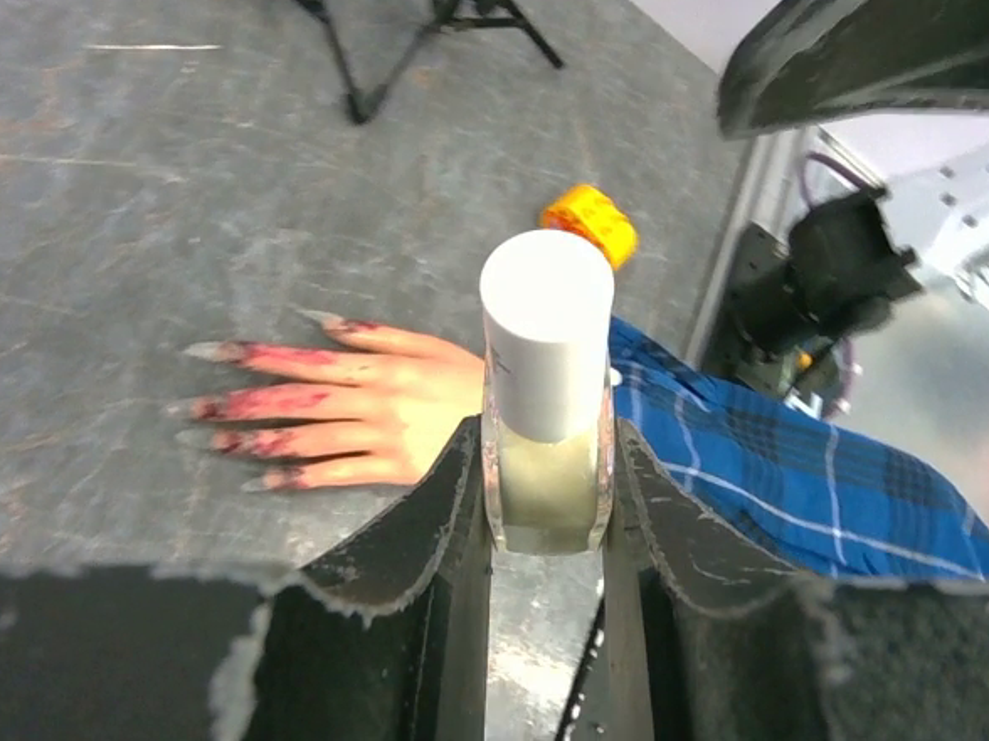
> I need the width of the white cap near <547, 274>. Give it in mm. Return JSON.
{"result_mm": 14}
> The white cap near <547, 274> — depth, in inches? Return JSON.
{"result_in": 3}
